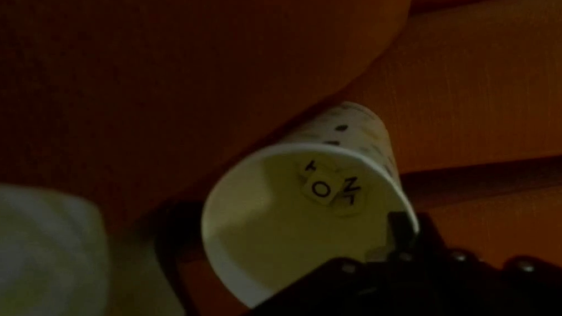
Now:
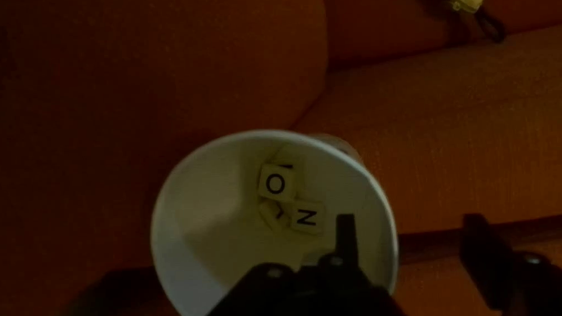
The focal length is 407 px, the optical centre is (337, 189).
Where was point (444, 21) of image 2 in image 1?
out of view
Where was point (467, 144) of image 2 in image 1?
out of view
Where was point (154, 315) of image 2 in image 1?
hidden
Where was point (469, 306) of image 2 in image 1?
out of view
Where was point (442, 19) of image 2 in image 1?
out of view
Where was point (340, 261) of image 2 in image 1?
on the gripper
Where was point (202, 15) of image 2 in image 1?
out of view
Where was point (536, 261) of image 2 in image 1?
on the gripper
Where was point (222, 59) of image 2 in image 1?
out of view
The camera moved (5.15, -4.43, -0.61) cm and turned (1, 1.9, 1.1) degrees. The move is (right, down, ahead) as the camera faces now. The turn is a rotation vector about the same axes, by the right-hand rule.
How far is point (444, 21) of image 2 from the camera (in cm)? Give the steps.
In image 1: out of view, so can't triangulate
Depth by eye ≈ 38.4 cm
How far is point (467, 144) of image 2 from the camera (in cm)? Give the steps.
In image 1: out of view, so can't triangulate
Depth by eye ≈ 23.1 cm
